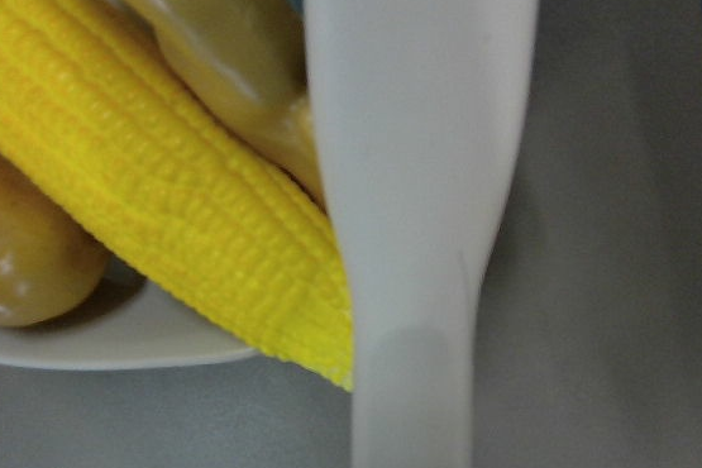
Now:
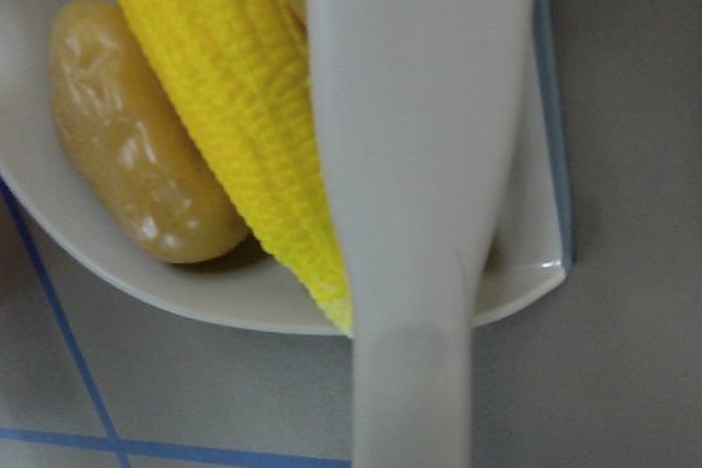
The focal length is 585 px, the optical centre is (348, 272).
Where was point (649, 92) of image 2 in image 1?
hidden
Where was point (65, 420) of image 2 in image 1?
out of view
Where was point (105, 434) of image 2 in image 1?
out of view
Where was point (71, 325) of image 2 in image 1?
out of view
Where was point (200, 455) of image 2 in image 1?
out of view
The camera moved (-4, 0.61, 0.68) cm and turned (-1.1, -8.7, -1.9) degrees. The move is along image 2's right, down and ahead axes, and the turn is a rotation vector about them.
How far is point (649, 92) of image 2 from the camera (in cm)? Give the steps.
In image 1: hidden, so can't triangulate
Depth ~ 14.7 cm
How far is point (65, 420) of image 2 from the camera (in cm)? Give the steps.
In image 1: out of view, so can't triangulate
Depth ~ 38.5 cm
